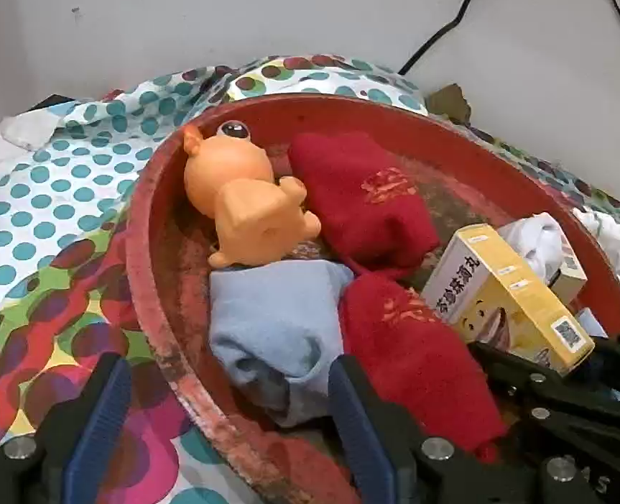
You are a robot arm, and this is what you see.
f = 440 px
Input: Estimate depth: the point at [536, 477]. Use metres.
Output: 0.073 metres.
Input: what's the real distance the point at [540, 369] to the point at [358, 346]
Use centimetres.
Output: 7.2 centimetres.
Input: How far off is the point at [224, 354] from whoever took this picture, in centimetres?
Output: 13.2 centimetres.
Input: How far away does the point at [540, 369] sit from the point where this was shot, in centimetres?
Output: 14.7 centimetres.
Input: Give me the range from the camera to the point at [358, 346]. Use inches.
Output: 6.4 inches.
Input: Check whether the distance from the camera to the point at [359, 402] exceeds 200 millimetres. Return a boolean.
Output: False
